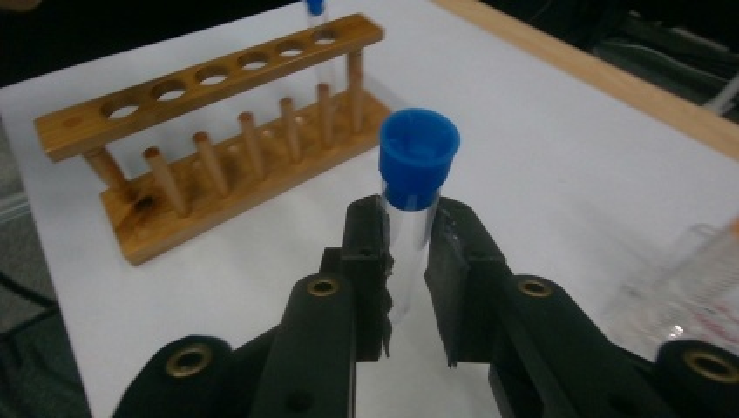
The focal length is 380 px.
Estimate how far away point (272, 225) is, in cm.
28.2
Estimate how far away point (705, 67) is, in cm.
156.2
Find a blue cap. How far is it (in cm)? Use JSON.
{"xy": [419, 134], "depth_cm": 6.6}
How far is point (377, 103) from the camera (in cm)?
35.3
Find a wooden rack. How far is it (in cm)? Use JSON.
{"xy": [196, 190], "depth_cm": 28.2}
